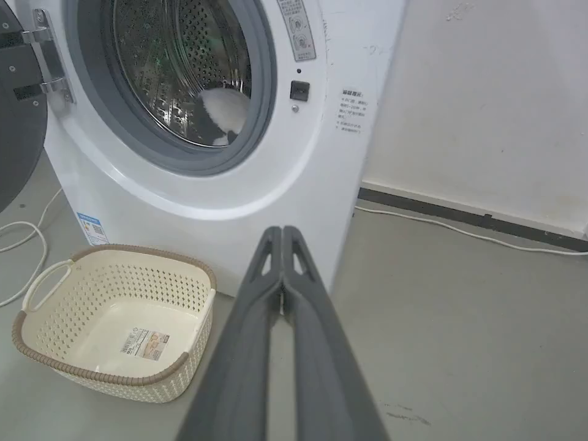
Relative to the spot at 332,69, the spot at 580,59 is further back by 0.33 m.
A string stretched from the spot at 109,300 to the spot at 580,59 would measure 1.17 m.
The estimated distance from the spot at 109,258 to the spot at 455,73 is 0.90 m.
In this image, the depth of the spot at 109,258 is roughly 0.59 m.
The distance from the camera to the spot at 285,207 is 0.46 m.
